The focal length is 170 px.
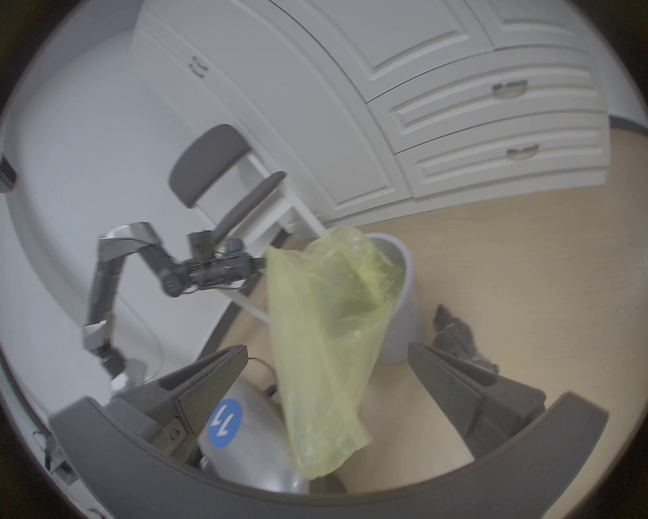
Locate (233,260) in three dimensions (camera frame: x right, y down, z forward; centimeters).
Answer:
(-19.1, 0.0, 34.3)

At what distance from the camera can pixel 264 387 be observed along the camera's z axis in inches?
21.16

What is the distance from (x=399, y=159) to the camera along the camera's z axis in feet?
1.649

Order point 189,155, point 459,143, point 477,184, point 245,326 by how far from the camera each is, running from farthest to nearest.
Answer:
point 245,326
point 189,155
point 477,184
point 459,143

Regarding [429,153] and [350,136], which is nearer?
[429,153]

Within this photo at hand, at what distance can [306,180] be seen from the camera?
741 mm

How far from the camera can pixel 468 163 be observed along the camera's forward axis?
0.397 metres

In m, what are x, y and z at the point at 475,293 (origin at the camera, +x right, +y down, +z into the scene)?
(0.365, 0.082, 0.338)

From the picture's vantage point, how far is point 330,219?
886 millimetres

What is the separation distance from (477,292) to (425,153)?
42.4cm

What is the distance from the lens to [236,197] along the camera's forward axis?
38.67 inches

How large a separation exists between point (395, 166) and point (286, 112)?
0.431 metres

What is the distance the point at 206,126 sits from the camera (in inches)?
25.16

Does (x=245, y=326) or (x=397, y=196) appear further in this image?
(x=245, y=326)

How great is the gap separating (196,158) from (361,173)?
27.11 inches

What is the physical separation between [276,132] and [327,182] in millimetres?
293

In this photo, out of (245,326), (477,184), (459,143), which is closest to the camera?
(459,143)

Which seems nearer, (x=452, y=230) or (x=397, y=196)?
(x=452, y=230)

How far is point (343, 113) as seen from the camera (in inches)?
17.60

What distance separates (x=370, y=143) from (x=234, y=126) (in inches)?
23.53

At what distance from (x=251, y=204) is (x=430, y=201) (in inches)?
23.82

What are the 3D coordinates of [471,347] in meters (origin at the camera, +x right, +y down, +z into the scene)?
(0.256, 0.151, 0.227)

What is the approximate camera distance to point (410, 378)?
0.319 metres
